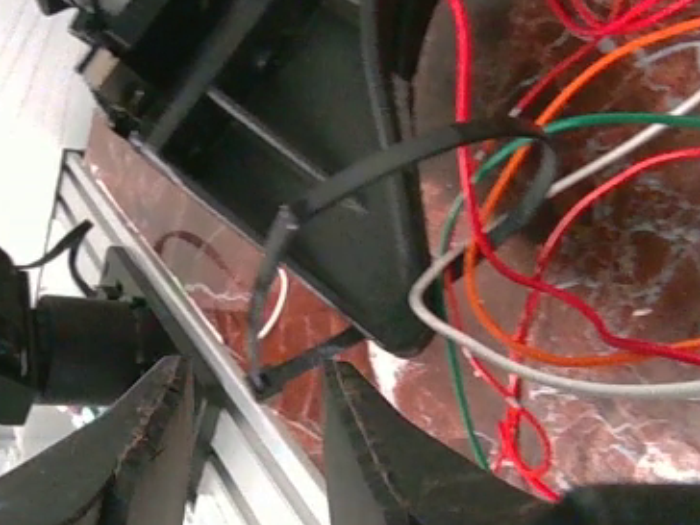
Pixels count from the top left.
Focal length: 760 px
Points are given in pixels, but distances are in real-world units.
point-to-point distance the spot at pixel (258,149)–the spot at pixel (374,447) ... 11.2 cm.
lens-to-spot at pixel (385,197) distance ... 17.6 cm.
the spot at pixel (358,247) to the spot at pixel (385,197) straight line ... 1.3 cm.
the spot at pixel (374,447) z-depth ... 9.1 cm.
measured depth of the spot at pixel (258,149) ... 18.8 cm.
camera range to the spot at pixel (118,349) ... 39.9 cm.
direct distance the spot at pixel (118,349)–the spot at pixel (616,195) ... 28.8 cm.
